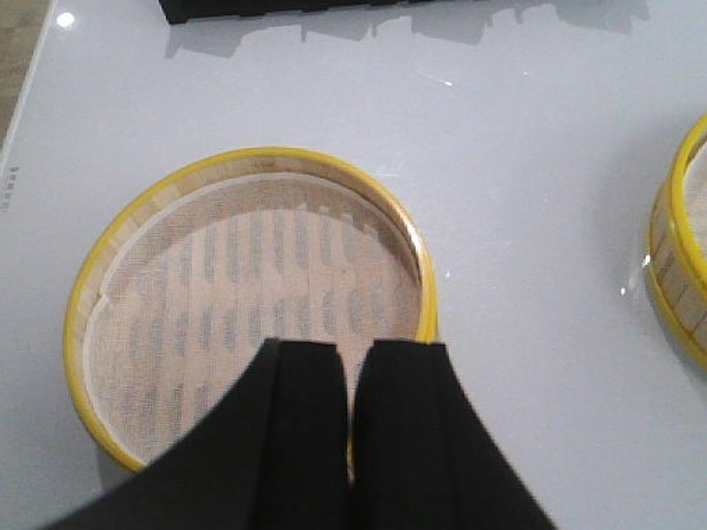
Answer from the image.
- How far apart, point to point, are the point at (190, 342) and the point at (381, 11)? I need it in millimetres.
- My estimate is 335mm.
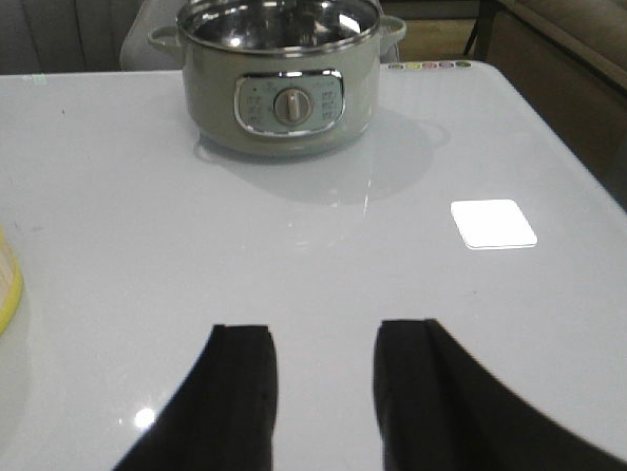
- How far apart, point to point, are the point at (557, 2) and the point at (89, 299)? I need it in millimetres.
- My estimate is 1385mm.
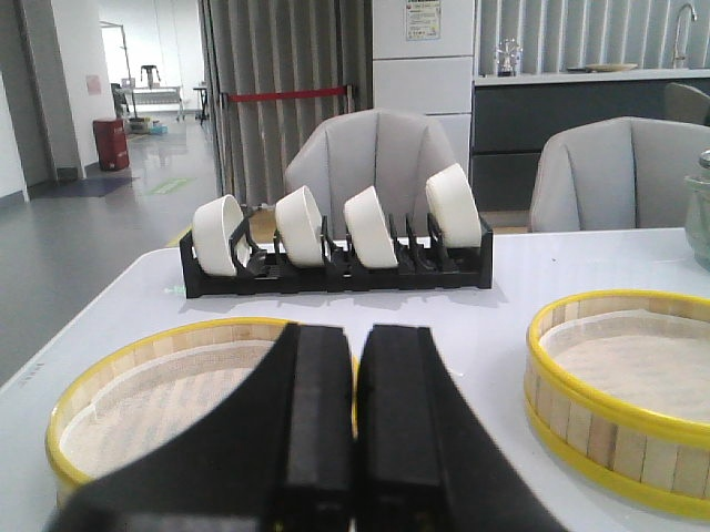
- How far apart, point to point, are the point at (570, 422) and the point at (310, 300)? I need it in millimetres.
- My estimate is 373mm.
